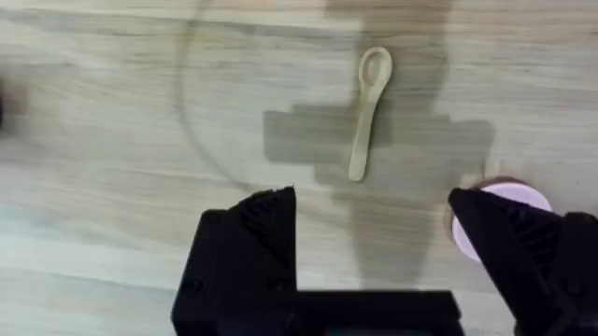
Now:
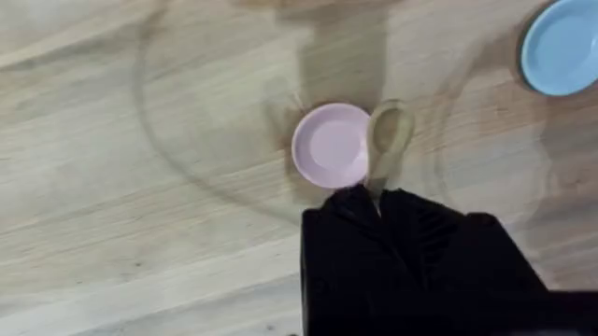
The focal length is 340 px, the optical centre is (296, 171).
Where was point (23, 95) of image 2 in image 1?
[229, 57]
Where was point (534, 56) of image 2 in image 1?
out of view
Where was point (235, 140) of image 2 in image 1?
[405, 178]
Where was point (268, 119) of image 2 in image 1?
[447, 171]
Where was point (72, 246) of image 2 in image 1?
[193, 210]
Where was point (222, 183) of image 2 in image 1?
[369, 211]
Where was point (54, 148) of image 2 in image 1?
[229, 116]
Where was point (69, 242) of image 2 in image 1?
[193, 205]
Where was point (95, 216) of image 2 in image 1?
[232, 191]
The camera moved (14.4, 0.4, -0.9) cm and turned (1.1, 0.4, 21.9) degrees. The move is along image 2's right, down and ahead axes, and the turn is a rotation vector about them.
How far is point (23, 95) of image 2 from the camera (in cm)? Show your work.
Same point in image 1: (229, 57)
Lens distortion: small
With the camera's turn undone = (229, 57) rotated by (-1.1, -0.4, -21.9) degrees = (191, 97)
Shift in x = 191 - 23 = 168 px
Pixels from centre = 191 - 296 = -105 px
Depth = (focal length * move right - pixels from centre * move ahead) / shift = (340 * 14.4 - (-105) * (-0.9)) / 168 = (4896 - 94.5) / 168 = 4801.5 / 168 = 28.6 cm
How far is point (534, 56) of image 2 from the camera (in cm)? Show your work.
Same point in image 1: out of view, so can't triangulate
Estimated depth ≈ 28.6 cm
